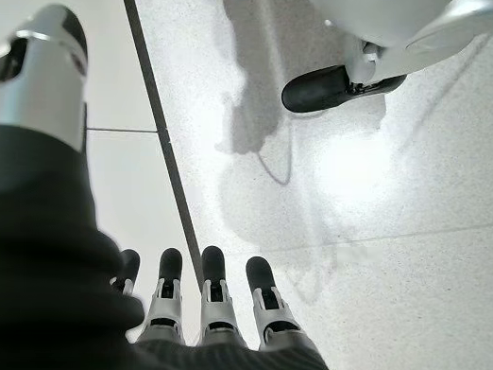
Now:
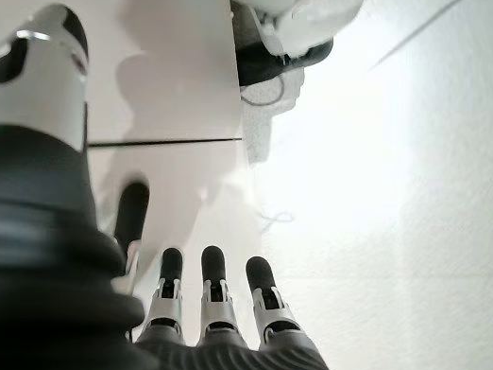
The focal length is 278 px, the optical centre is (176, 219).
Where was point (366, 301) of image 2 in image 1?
[296, 269]
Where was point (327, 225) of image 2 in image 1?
[255, 201]
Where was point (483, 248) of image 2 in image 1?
[392, 208]
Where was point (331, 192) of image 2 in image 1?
[255, 170]
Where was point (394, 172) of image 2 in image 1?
[304, 147]
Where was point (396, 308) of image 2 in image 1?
[322, 273]
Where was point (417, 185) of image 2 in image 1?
[325, 156]
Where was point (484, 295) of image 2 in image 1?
[401, 254]
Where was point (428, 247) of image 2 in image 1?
[342, 212]
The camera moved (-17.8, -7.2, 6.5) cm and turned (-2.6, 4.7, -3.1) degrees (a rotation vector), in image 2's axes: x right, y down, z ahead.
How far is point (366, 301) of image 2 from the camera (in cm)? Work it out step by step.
In image 1: (296, 269)
Lens distortion: small
With the camera's turn undone = (296, 269) rotated by (2.6, -4.7, 3.1) degrees = (267, 260)
Disparity in x = 267 - 366 = -99 px
Pixels from centre = 267 - 176 = 91 px
Depth = (focal length * move right - pixels from centre * move ahead) / disparity = (278 * (-17.8) - 91 * 6.5) / (-99) = (-4948.4 - 591.5) / (-99) = -5539.9 / (-99) = 56.0 cm
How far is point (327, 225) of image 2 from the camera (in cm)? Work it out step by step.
In image 1: (255, 201)
Lens distortion: small
With the camera's turn undone = (255, 201) rotated by (2.6, -4.7, 3.1) degrees = (232, 192)
Disparity in x = 232 - 327 = -95 px
Pixels from centre = 232 - 176 = 56 px
Depth = (focal length * move right - pixels from centre * move ahead) / disparity = (278 * (-17.8) - 56 * 6.5) / (-95) = (-4948.4 - 364) / (-95) = -5312.4 / (-95) = 55.9 cm
